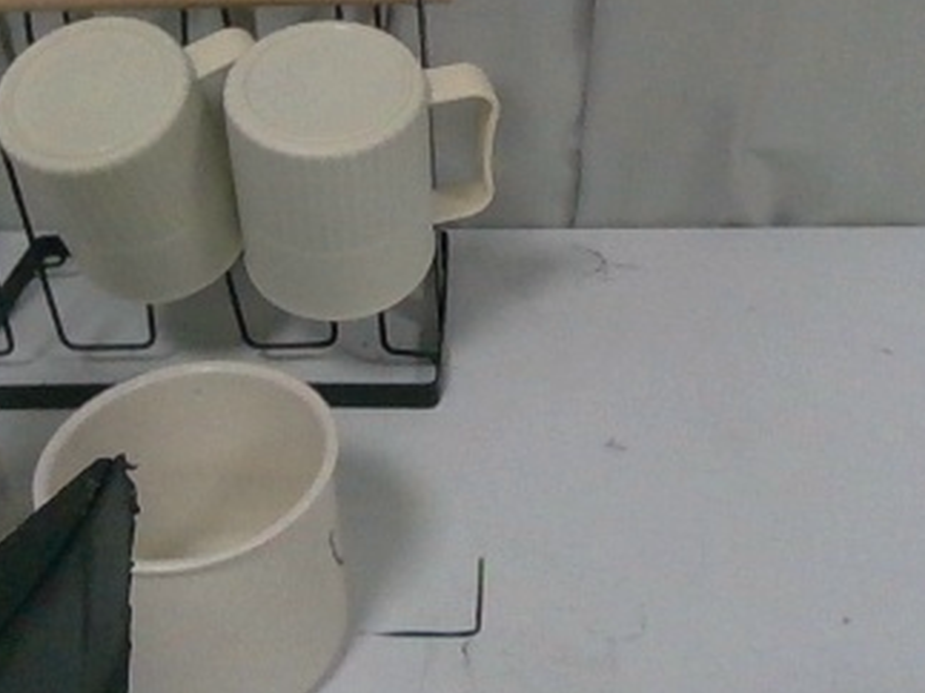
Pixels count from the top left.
Say whether the arm needs to shift left or right to align with the cup at (239,588).
[1] right
[2] left
=> [2] left
What's the camera's distance to the cup at (239,588)?
[1] 33.2 centimetres
[2] 58.5 centimetres
=> [1] 33.2 centimetres
how much to nudge the hand left or right for the white mug at (327,101)
[1] left 5.7 centimetres
[2] right 5.7 centimetres
=> [1] left 5.7 centimetres
how far till the fingertips are even with the white mug at (327,101)
[1] 47.1 centimetres
[2] 30.5 centimetres
[3] 19.7 centimetres
=> [2] 30.5 centimetres
Using the camera on the wrist, should the hand be nudged up or down to point right at the cup at (239,588)?
[1] down
[2] up
=> [1] down
